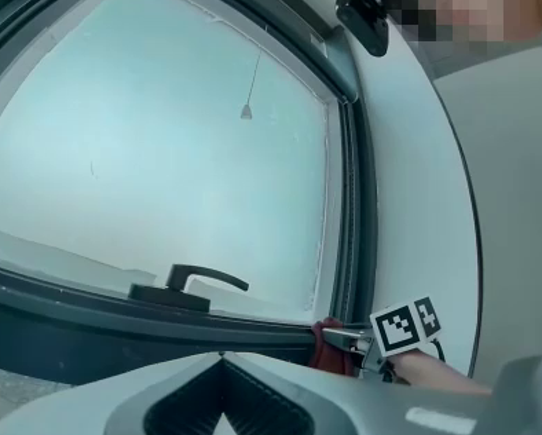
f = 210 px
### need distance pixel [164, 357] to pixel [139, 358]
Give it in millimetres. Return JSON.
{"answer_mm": 31}

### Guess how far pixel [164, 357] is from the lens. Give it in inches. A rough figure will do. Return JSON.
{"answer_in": 7}

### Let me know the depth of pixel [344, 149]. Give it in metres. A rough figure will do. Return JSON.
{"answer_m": 0.66}

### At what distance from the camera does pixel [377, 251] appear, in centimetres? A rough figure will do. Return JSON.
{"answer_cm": 56}

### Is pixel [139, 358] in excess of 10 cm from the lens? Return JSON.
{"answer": true}

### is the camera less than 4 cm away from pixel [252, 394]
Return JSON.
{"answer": false}

